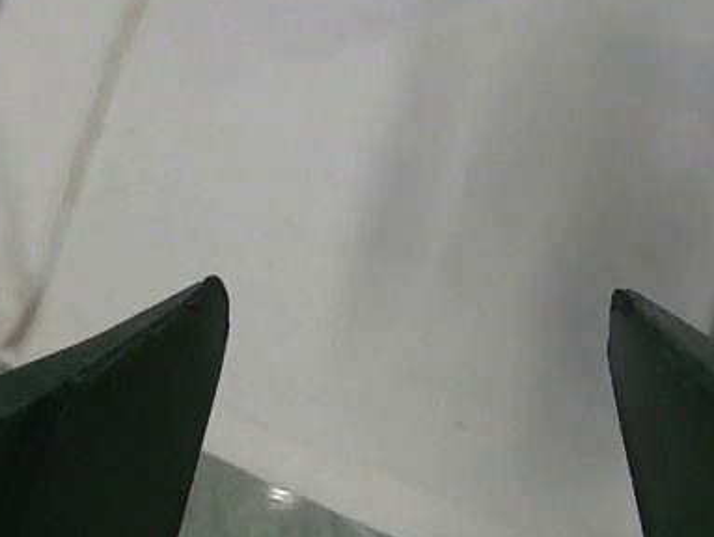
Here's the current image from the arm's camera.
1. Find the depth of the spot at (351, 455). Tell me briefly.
About 302mm.
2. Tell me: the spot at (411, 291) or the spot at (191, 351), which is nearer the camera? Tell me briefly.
The spot at (191, 351) is nearer.
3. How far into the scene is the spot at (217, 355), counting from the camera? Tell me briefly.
Its depth is about 152mm.
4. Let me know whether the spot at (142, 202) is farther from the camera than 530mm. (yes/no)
No.
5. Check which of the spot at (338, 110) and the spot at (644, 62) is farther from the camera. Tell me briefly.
Looks like the spot at (338, 110).
